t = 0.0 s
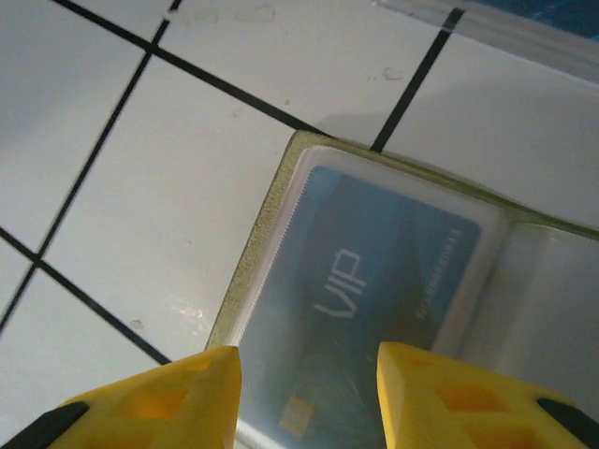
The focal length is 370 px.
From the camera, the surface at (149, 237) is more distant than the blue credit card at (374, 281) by 32 mm.
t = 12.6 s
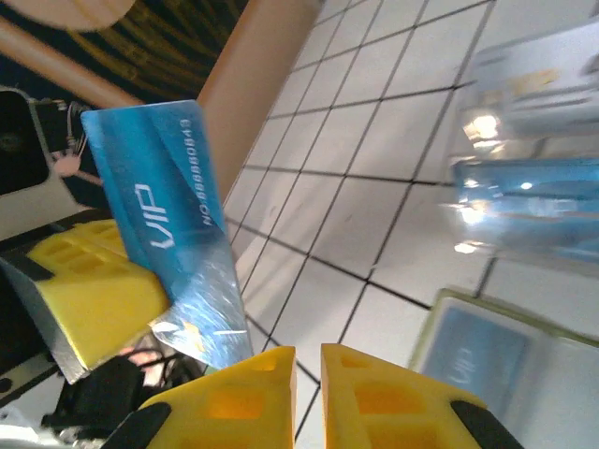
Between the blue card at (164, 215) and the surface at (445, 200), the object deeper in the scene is the surface at (445, 200).
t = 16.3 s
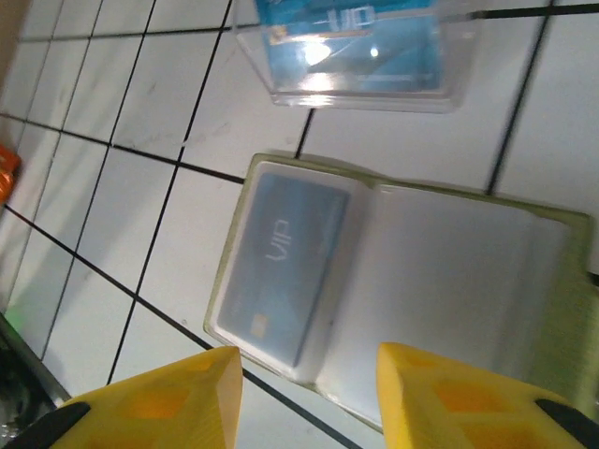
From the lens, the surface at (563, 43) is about 143 mm away.
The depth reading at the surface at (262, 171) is 197 mm.
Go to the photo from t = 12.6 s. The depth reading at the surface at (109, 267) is 128 mm.
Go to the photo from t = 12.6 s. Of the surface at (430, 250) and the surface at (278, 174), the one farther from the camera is the surface at (278, 174).
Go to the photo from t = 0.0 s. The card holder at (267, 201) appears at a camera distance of 128 mm.
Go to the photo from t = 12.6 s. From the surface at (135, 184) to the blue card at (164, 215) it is 13 mm.
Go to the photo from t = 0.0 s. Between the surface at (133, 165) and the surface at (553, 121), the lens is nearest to the surface at (553, 121).
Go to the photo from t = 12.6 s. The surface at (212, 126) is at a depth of 710 mm.
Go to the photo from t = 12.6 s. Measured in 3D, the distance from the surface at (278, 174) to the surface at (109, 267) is 437 mm.
